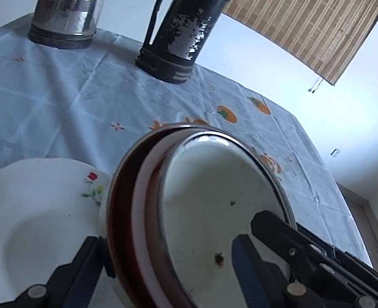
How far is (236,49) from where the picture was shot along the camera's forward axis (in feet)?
5.883

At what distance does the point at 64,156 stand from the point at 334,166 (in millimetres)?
2836

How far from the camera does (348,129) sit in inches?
87.10

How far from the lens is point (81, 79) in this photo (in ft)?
1.342

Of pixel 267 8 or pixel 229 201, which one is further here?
pixel 267 8

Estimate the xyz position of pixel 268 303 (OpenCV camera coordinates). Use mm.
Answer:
(27, 47, 70)

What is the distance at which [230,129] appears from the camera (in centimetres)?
52.7

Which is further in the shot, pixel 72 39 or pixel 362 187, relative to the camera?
pixel 362 187

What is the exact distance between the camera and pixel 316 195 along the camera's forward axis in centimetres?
51.8

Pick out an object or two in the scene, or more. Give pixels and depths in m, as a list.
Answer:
- flowered plate (21, 236): 0.172 m

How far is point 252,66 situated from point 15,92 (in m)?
1.834

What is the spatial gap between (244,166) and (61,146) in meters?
0.227

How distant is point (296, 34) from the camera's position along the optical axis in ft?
5.587

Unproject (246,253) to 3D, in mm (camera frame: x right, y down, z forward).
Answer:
(24, 41, 98)

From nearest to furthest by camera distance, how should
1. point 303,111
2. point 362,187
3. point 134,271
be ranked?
point 134,271
point 303,111
point 362,187

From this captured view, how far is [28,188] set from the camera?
0.190 meters

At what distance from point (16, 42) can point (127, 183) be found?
0.518 meters

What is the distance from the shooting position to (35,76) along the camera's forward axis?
1.169 ft
